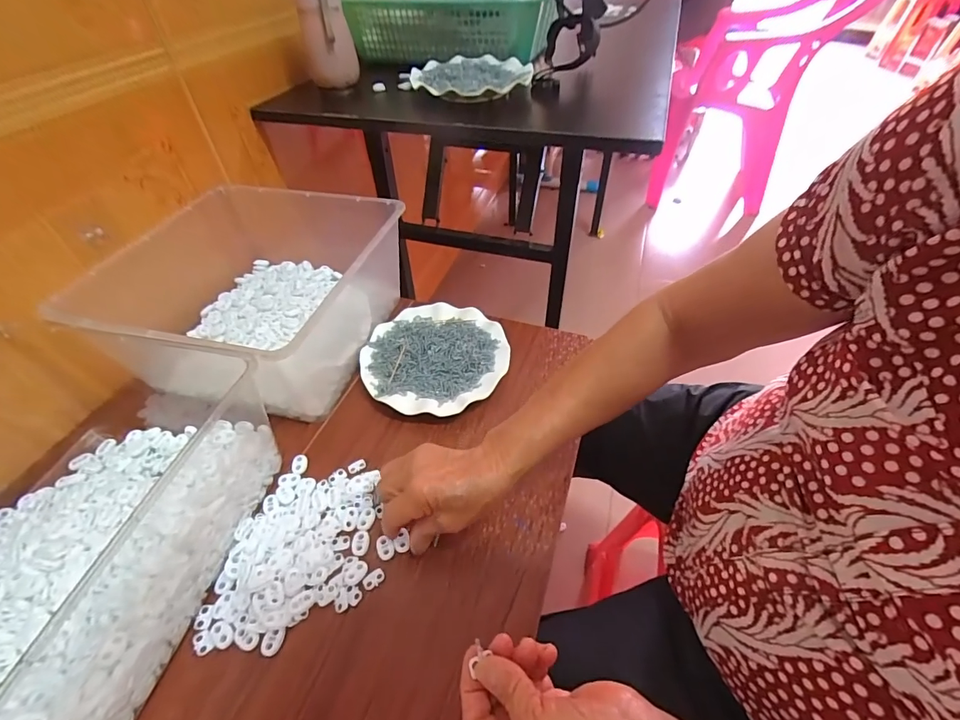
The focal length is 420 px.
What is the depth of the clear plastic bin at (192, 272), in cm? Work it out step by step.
Edge pixels: (64, 288), (387, 319)
Actual size ≈ 42.2 cm
Size in the image = sqrt((387 - 64)^2 + (319 - 288)^2) = 324 px
Distance from the camera = focal length * actual size / size in the image = 420 * 42.2 / 324 = 54.7 cm
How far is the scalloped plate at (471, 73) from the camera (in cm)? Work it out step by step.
Edge pixels: (408, 78), (533, 75)
Actual size ≈ 18.8 cm
Size in the image = sqrt((533 - 408)^2 + (78 - 75)^2) = 125 px
Distance from the camera = focal length * actual size / size in the image = 420 * 18.8 / 125 = 63.2 cm
